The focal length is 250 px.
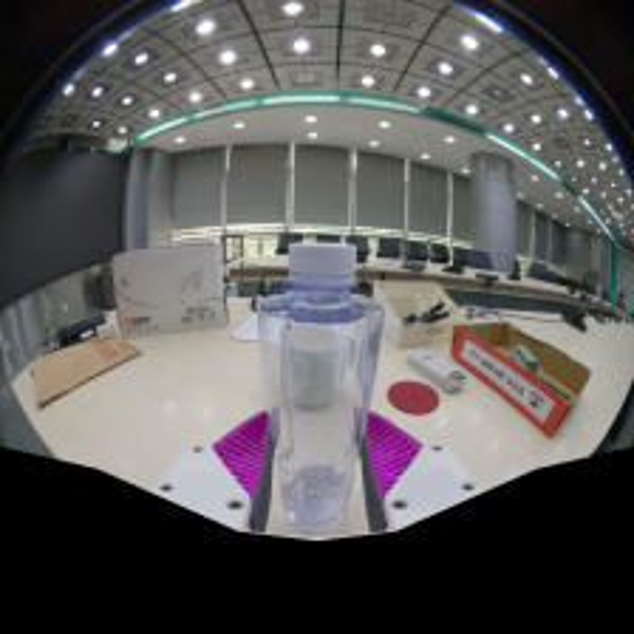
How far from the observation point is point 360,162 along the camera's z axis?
15.152ft

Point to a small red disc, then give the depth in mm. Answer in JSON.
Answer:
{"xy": [414, 400], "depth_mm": 360}

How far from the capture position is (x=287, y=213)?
479.4cm

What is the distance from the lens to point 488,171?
123.28 inches

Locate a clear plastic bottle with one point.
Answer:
(318, 363)

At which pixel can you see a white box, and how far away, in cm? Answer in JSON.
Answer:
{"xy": [168, 287], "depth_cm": 53.5}

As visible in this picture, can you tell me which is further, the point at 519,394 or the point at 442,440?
the point at 519,394

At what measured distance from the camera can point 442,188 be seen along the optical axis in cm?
500.4

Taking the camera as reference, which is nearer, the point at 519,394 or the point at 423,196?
the point at 519,394

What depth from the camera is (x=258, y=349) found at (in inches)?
20.48

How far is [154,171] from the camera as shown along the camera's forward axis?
11.031 feet

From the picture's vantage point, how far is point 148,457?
20.8cm

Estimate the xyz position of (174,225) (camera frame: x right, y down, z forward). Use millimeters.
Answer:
(-3150, -1975, 4455)

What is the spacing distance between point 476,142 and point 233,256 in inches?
208.89

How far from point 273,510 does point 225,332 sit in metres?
0.489

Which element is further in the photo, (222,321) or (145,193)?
(145,193)

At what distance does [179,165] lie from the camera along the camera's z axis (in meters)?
4.001

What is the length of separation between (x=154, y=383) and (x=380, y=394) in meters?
0.396

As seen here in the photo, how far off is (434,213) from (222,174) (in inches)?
195.67

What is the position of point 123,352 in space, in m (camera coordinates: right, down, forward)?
(-0.458, 0.086, 0.436)

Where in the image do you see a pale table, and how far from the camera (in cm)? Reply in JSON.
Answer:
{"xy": [171, 397], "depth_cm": 33.2}
